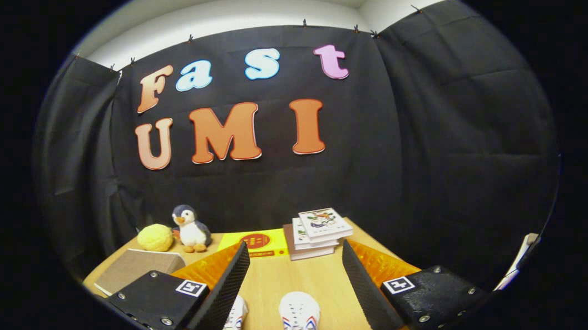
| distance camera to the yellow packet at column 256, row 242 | 23.5 inches |
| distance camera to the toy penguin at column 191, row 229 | 23.1 inches |
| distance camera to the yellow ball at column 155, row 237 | 20.1 inches |
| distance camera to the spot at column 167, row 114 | 31.3 inches |
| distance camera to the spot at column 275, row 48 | 33.2 inches |
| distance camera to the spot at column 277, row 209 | 35.3 inches |
